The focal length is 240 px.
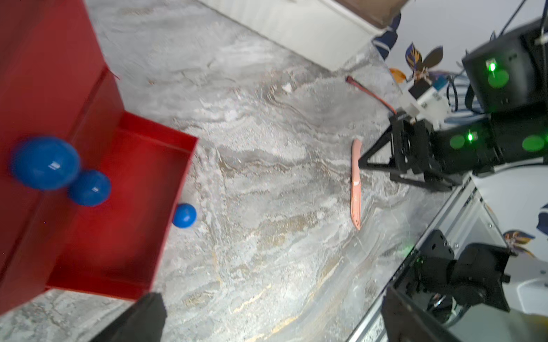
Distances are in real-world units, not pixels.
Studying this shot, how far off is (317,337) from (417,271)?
240mm

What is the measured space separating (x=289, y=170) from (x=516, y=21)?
508 mm

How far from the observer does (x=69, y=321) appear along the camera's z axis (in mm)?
266

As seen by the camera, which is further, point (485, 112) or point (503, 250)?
point (503, 250)

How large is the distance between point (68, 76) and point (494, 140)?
405 millimetres

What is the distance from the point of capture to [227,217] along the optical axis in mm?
356

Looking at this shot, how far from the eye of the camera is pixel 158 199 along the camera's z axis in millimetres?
323

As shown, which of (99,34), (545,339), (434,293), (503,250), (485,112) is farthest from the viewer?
(545,339)

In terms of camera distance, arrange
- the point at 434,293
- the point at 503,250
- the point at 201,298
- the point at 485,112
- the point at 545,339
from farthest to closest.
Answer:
1. the point at 545,339
2. the point at 434,293
3. the point at 503,250
4. the point at 201,298
5. the point at 485,112

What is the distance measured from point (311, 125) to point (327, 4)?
0.182 metres

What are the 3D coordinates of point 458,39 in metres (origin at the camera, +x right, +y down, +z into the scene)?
(0.408, -0.271, 0.519)

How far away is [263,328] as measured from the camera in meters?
0.342

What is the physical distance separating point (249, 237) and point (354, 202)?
214 mm

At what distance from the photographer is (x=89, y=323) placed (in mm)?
272

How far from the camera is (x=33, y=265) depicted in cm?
18.1

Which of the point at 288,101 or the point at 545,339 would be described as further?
the point at 545,339

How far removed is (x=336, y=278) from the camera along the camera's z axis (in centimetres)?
40.4

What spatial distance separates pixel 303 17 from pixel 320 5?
0.112ft

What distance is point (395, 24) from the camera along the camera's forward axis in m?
0.589

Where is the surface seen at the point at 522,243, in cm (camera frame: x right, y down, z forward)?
(66.3, 18.2, 62.4)

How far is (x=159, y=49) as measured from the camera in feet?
1.221

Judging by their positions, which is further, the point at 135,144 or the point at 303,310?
the point at 303,310

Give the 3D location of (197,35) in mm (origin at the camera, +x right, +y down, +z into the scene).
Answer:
(-130, -214, 402)
